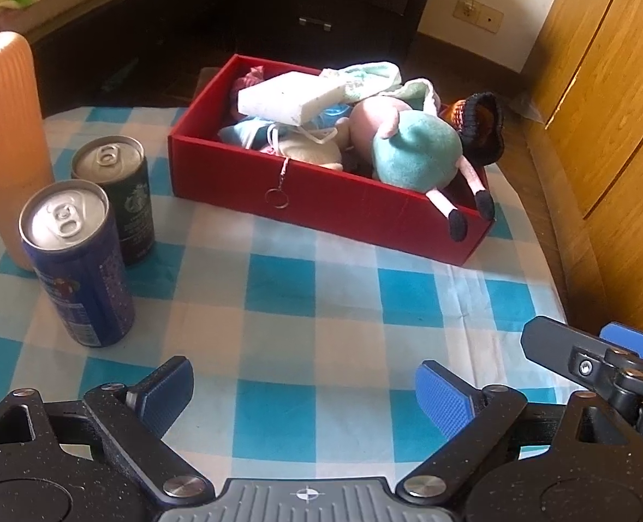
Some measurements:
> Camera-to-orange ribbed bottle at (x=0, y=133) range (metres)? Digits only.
0.177
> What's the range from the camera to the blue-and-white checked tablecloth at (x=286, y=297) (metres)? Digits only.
0.320
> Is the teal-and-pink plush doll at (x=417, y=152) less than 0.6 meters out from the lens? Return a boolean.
true
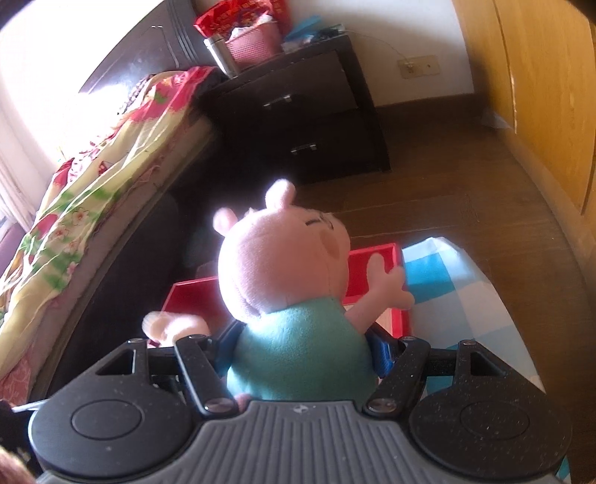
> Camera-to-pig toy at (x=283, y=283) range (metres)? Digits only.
0.108
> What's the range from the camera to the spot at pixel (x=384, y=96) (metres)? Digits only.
1.017
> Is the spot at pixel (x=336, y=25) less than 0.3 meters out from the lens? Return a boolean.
false
